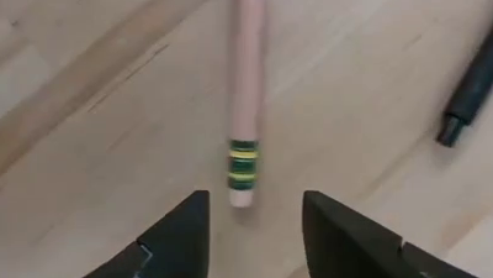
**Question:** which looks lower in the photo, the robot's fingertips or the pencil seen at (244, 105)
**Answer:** the robot's fingertips

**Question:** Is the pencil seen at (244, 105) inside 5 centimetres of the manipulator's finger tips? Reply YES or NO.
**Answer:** YES

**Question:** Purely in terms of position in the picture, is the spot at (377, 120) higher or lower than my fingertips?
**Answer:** higher

